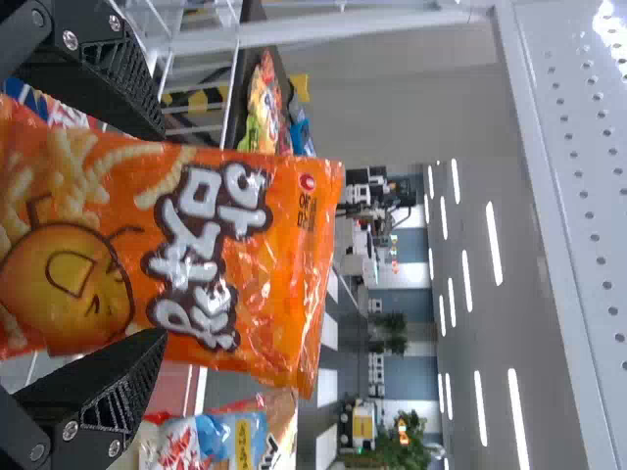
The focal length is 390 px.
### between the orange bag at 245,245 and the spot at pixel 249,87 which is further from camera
I think the spot at pixel 249,87.

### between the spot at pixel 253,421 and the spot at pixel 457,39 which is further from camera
I think the spot at pixel 457,39.

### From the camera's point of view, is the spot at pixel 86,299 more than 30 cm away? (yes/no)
no

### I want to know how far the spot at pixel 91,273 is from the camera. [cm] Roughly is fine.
Approximately 22 cm.

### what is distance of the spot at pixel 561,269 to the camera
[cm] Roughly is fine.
Depth: 25 cm.

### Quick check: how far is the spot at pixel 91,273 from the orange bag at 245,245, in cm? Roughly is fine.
9 cm

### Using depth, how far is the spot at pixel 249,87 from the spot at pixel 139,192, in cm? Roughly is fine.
Around 99 cm, point to point.

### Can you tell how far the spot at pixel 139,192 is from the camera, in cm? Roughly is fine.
That's 23 cm.

